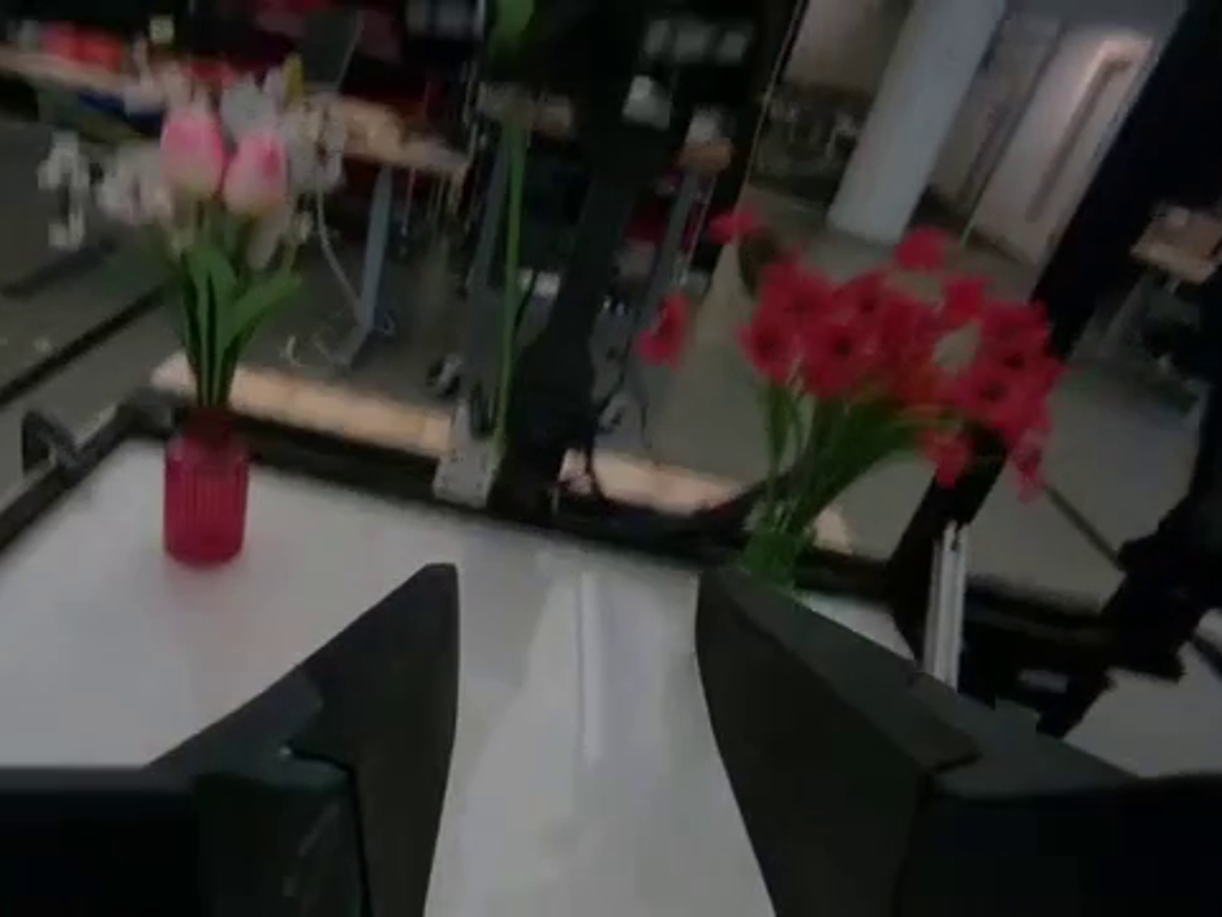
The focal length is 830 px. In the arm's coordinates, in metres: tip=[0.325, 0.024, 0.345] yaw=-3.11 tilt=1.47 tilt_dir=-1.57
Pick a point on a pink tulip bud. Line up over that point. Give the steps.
Pink tulip bud: at (192, 138)
Where the gripper would land: below the picture
Offset right in the picture ≈ -0.180 m
Offset up in the picture ≈ 0.374 m
Picture right, in the arm's axes = (cos(yaw), sin(yaw)) = (cos(-3.11), sin(-3.11)) = (-1.000, -0.032)
Picture up, in the arm's axes = (-sin(yaw), cos(yaw)) = (0.032, -1.000)
Move = offset right × picture right + offset up × picture up = -0.180 × (-1.000, -0.032) + 0.374 × (0.032, -1.000) = (0.192, -0.368) m
Target = tip + move = (0.325, 0.024) + (0.192, -0.368) = (0.517, -0.344) m
Distance to move = √(0.192² + (-0.368)²) = 0.415 m
Lined up before the move (within 0.02 m)? 0.415 ≥ 0.02, so no
